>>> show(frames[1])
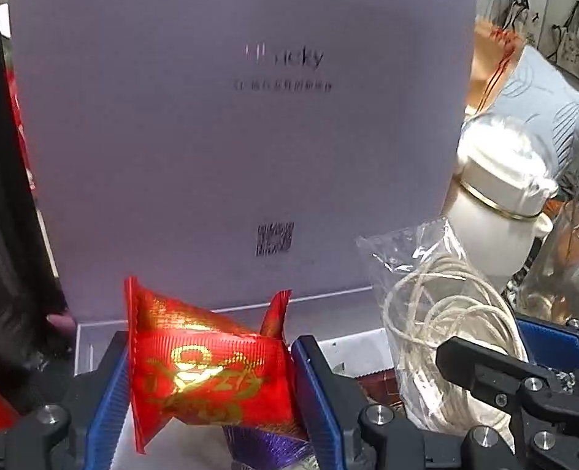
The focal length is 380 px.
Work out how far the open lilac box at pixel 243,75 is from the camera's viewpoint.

About 141mm.

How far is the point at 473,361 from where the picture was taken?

About 123mm.

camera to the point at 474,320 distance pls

About 146mm.

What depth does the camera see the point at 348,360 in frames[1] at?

About 251mm.

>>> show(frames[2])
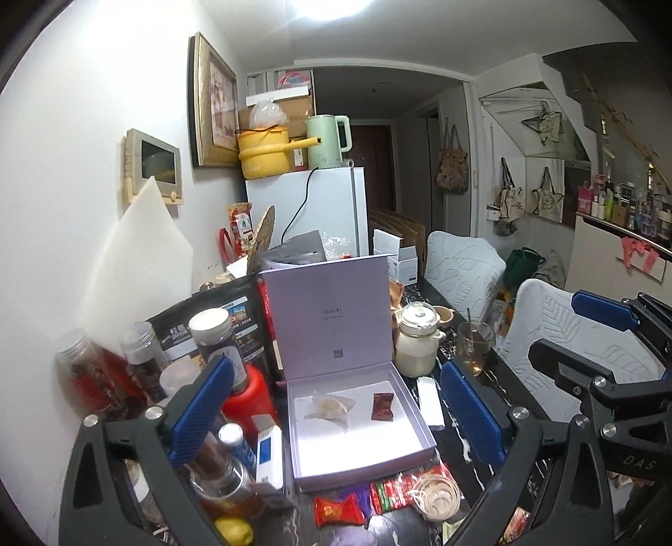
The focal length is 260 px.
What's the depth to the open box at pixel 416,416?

About 393mm.

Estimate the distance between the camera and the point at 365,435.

About 404mm.

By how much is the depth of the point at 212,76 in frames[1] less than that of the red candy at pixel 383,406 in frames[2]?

318mm.

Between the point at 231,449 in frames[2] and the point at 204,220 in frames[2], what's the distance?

About 690mm.

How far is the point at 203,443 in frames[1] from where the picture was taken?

About 191mm.

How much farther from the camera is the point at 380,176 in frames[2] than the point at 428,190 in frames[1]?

3457mm.

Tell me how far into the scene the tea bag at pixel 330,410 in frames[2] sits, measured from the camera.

About 464mm.

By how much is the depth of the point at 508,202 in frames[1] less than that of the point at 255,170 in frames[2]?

726mm.

